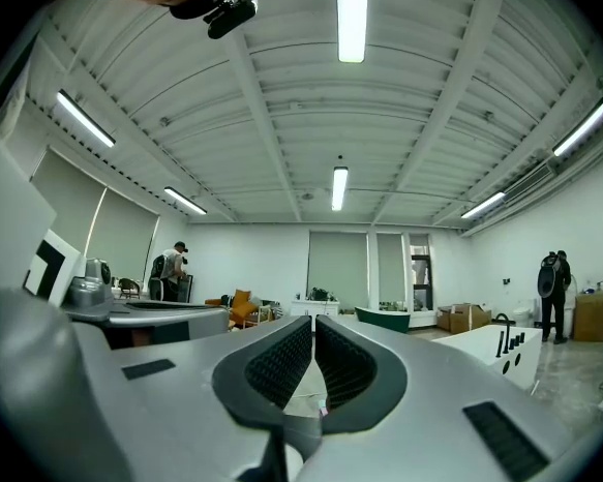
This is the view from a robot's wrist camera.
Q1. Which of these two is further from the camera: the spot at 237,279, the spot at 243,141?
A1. The spot at 237,279.

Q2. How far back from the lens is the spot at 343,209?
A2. Approx. 11.9 feet.

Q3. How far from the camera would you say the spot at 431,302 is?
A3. Approx. 11.0 feet.

